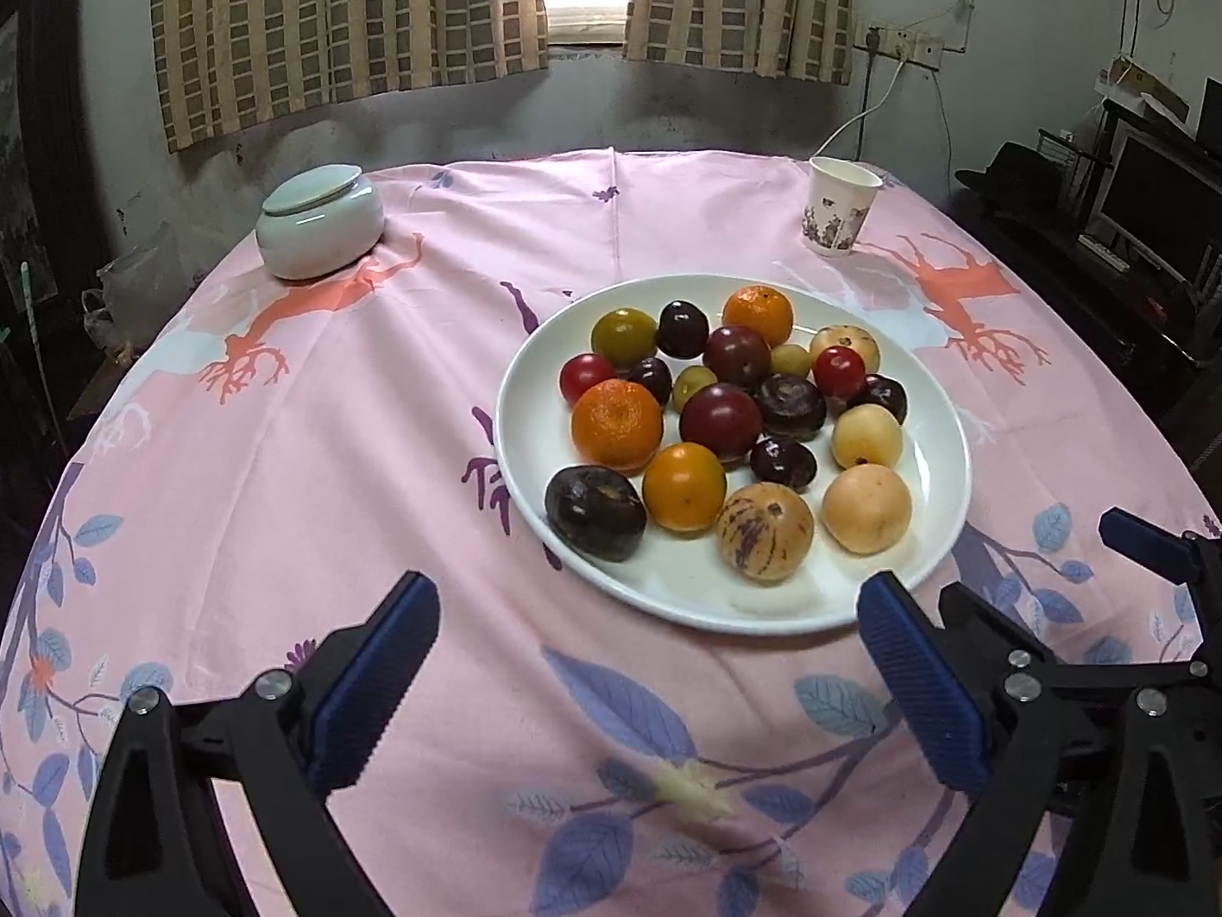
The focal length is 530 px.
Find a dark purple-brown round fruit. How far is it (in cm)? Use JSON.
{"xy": [721, 416], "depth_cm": 25.7}
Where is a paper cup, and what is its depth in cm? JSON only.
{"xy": [845, 190], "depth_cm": 41.8}
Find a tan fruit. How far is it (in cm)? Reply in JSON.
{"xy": [864, 509], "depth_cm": 22.4}
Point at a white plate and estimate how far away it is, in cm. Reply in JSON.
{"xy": [677, 579], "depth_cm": 22.6}
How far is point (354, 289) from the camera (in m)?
0.401
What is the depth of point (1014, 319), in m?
0.390
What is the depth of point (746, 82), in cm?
97.6
